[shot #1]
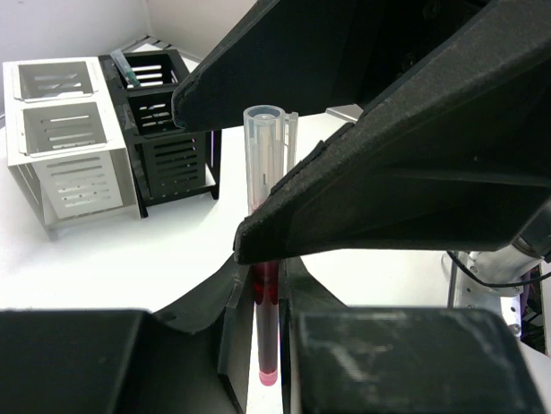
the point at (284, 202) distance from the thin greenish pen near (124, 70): 481 millimeters
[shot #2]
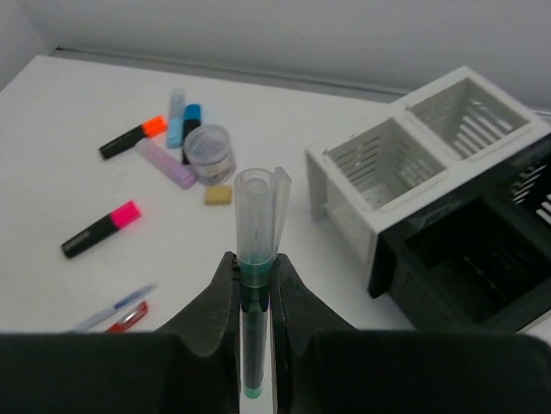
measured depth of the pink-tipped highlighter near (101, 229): 491 millimeters
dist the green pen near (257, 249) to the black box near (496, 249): 288 millimeters
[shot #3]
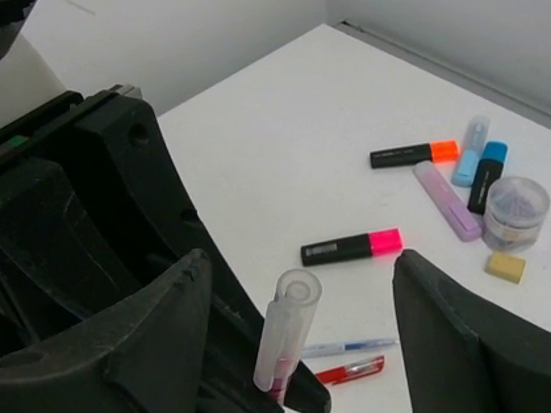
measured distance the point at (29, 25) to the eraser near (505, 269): 649 millimeters
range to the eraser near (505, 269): 490 millimeters
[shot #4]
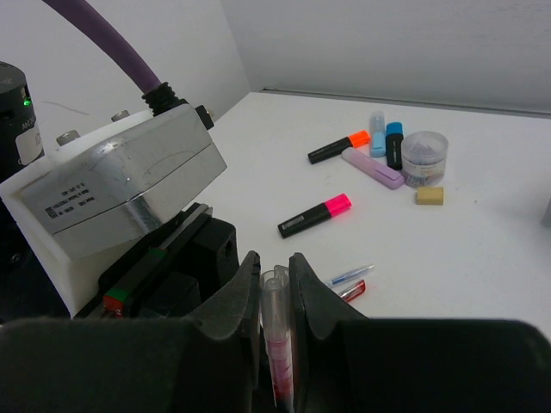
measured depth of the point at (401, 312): 352 millimeters
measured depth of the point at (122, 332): 34 millimeters
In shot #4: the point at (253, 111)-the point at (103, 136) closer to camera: the point at (103, 136)
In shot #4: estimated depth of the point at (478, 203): 422 millimeters
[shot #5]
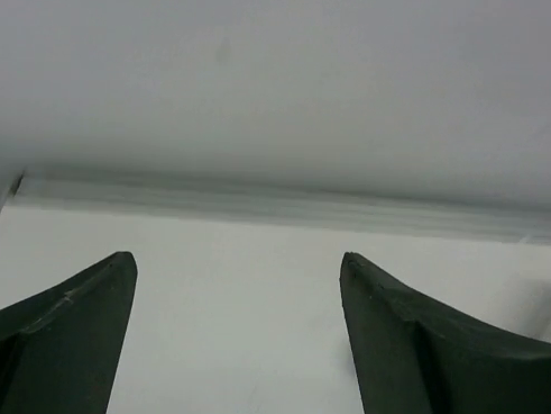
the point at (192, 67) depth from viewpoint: 497 millimeters
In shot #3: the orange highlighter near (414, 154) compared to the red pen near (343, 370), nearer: the red pen
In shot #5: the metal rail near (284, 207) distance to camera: 608 millimeters
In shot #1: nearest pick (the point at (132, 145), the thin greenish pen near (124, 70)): the point at (132, 145)
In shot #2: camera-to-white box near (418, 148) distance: 361 millimeters
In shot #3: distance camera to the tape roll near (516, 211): 489 millimeters
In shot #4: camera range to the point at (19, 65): 547 millimeters
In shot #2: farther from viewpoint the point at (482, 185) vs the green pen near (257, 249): the point at (482, 185)
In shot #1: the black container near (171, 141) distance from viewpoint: 405 millimeters
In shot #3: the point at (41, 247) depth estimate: 133 millimeters
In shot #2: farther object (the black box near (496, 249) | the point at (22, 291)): the point at (22, 291)
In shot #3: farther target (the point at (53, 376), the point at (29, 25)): the point at (29, 25)
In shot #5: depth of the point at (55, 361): 89 millimeters
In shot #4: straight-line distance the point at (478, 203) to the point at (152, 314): 426 millimeters
